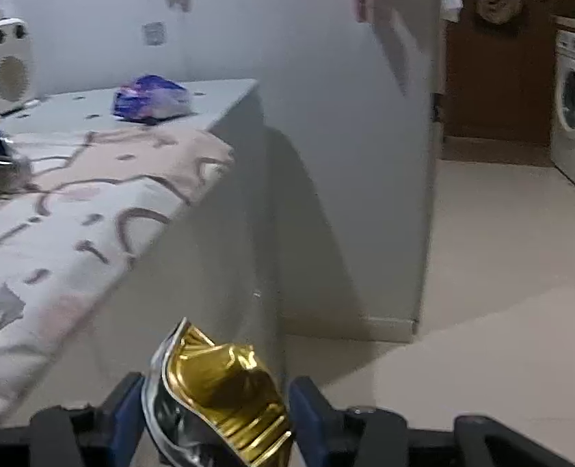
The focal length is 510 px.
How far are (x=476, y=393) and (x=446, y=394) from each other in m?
0.09

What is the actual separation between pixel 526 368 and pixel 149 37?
136.9 cm

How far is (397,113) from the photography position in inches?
46.93

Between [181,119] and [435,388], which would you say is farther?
[435,388]

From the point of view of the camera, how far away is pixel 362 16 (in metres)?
1.10

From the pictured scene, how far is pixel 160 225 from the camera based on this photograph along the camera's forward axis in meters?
0.50

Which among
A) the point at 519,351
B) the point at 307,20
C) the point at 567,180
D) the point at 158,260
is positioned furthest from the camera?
the point at 567,180

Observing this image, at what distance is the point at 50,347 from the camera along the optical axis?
0.32 meters

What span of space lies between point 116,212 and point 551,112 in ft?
10.84

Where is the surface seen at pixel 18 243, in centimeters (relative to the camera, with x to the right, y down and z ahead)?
(-24.6, 0.7, 42.2)

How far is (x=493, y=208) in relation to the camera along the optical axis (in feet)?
7.58

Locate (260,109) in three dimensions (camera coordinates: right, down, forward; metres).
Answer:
(-0.056, -0.279, 1.116)

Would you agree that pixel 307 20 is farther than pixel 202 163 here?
Yes

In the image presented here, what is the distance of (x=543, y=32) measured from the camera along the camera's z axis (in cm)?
281.4

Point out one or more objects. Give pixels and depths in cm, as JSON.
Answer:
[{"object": "crushed gold foil wrapper", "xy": [219, 415], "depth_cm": 12.2}]

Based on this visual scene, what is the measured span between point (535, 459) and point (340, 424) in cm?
4.1

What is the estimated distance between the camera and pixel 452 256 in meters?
1.91

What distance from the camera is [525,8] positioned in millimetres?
2777
